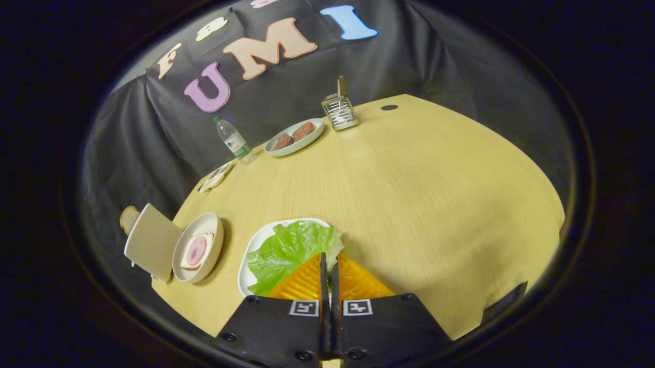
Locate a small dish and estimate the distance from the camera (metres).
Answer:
[215, 177], 0.588 metres

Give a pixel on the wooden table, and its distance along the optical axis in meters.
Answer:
(409,179), 0.232 meters

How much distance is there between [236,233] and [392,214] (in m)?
0.291

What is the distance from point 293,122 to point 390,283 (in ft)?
2.763

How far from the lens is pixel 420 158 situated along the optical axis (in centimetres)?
25.4

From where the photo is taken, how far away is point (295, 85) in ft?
2.039

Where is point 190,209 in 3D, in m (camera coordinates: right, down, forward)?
(-0.598, 0.091, 0.518)

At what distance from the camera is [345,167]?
311mm

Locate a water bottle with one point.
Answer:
(233, 139)

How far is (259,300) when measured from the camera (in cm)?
6.4

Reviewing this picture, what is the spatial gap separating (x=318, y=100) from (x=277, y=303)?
831mm

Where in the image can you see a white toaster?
(151, 240)

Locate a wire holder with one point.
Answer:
(339, 111)

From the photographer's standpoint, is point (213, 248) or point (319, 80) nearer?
point (213, 248)

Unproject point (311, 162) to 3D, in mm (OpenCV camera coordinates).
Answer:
(-46, -72, 374)

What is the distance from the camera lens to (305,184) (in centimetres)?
32.1

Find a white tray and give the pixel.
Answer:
(249,258)

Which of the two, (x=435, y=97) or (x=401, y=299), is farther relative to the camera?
(x=435, y=97)

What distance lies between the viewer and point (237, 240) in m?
0.273

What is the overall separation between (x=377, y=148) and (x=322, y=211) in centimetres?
18.4

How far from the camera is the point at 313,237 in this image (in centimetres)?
18.1

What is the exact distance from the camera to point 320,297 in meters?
0.082
